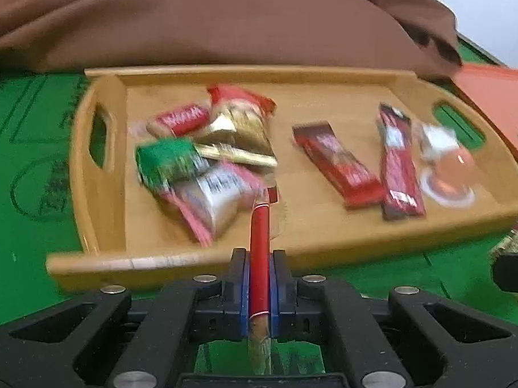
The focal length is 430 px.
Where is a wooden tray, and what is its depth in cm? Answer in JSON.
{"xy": [120, 253], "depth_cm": 21.3}
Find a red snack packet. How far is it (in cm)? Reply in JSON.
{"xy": [360, 189], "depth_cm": 29.4}
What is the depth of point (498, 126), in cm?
45.2
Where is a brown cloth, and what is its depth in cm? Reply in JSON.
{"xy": [326, 7], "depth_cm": 55.8}
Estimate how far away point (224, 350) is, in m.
0.204
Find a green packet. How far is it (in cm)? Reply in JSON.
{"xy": [165, 163], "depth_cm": 27.0}
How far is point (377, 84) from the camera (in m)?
0.483
